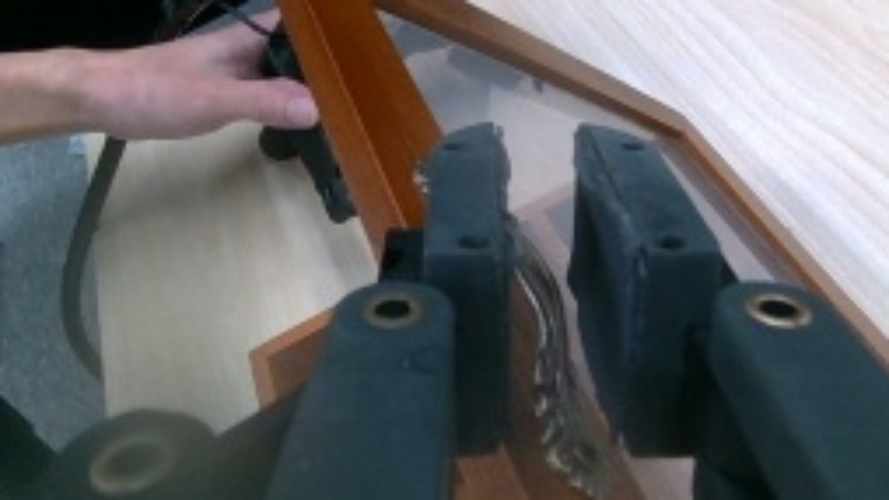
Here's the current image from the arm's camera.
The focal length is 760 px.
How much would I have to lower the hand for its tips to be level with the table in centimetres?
21.8 cm
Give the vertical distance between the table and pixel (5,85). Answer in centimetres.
11.7 cm
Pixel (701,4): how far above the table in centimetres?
0.0 cm
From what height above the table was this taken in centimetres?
30.8 cm
